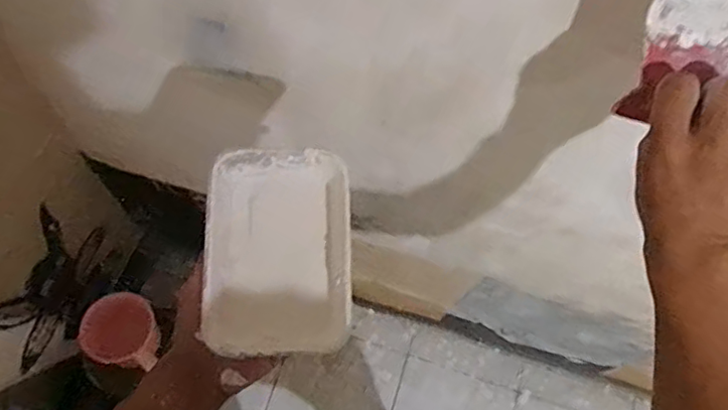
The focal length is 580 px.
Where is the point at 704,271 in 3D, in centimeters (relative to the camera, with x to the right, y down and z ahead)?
(23.2, 4.5, 39.2)

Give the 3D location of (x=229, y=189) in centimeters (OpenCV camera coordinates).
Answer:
(-11.7, -1.3, 50.0)

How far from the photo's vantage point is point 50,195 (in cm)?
108.7

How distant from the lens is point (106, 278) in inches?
50.85

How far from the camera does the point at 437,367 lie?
146.7 cm

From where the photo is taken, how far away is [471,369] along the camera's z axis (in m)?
1.476

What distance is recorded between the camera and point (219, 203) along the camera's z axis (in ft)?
1.607

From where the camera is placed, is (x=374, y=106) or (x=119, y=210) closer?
(x=374, y=106)

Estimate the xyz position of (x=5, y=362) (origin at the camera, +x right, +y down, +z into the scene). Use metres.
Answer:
(-0.647, 0.284, 1.040)

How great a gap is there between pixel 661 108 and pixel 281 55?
0.397 m

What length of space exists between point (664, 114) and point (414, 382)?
3.862 feet

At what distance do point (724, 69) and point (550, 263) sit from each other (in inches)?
22.85

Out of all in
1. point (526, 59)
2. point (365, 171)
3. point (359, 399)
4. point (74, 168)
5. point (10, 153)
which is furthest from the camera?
point (359, 399)

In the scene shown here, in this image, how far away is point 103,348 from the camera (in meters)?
1.162

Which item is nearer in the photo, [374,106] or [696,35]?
[696,35]

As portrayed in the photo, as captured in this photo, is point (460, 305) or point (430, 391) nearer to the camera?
point (460, 305)

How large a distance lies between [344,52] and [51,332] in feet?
3.016

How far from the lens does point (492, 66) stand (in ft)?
1.787

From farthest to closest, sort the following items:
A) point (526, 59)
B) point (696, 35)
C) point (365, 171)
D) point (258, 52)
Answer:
point (365, 171), point (258, 52), point (526, 59), point (696, 35)

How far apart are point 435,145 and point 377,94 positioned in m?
0.097

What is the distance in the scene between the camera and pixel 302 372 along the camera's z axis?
1.440 m

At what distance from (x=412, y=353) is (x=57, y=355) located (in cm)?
80.7

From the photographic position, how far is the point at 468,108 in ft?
2.029
